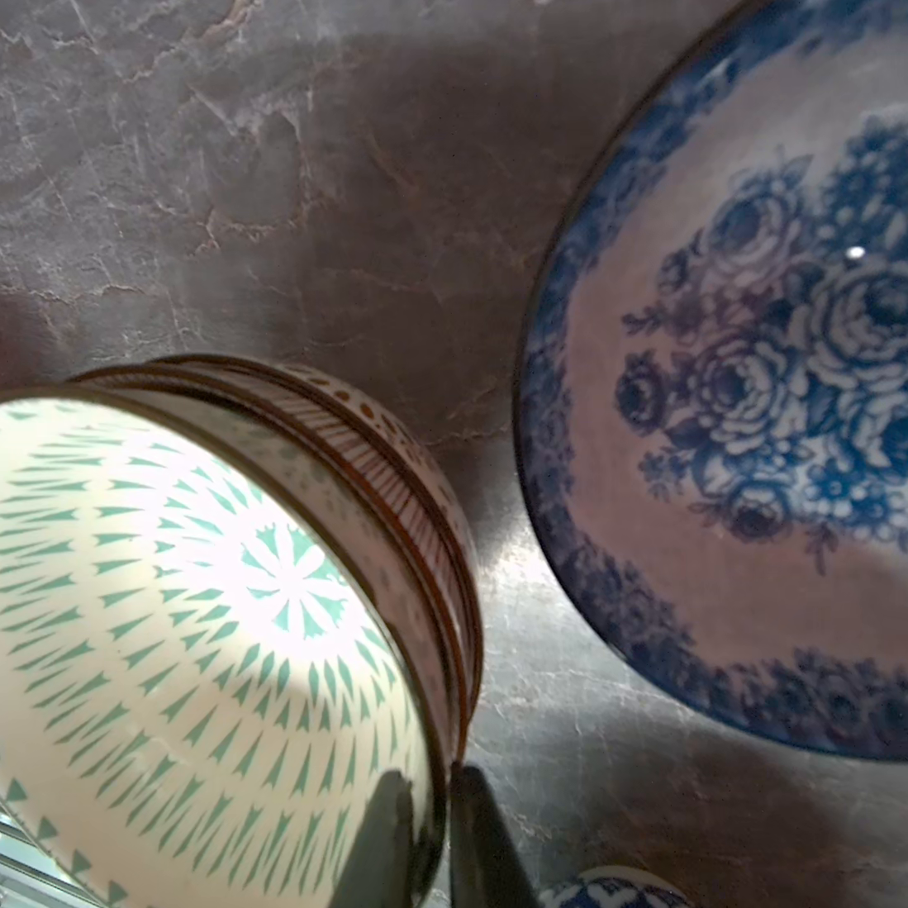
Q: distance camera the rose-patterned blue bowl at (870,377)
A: 4.8 inches
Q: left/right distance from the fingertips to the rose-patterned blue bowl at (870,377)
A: right 3.8 inches
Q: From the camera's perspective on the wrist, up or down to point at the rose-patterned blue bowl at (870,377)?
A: up
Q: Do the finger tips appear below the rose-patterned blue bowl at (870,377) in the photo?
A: yes
